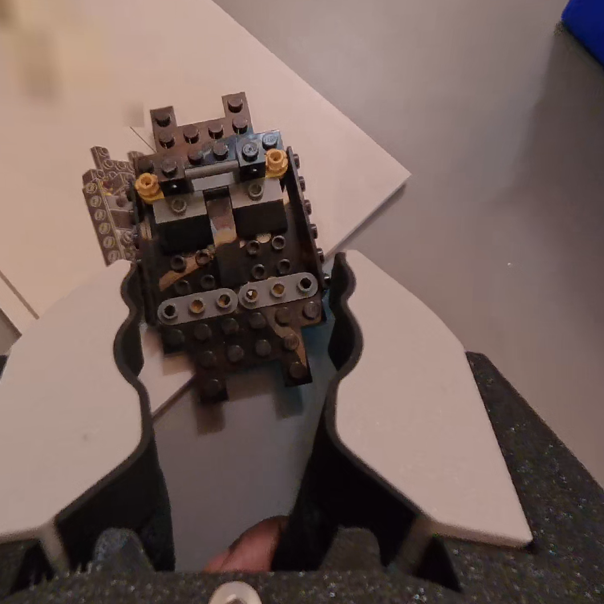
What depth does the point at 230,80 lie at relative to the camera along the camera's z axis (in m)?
0.162

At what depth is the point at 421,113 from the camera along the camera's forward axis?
168 mm

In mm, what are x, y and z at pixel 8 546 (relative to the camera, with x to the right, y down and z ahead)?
(-39, 32, 56)

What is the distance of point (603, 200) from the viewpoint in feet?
0.549

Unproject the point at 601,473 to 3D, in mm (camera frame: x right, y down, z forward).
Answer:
(84, 49, 147)

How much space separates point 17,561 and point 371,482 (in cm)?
4.8

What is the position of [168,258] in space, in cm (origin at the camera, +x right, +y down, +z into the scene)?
(-4.4, -1.4, 14.1)

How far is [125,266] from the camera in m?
0.114

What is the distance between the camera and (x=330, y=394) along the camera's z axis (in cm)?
8.3

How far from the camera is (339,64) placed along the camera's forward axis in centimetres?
16.9

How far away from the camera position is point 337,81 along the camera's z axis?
0.167 meters

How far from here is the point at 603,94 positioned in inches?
6.97

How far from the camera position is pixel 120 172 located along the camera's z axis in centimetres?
14.9
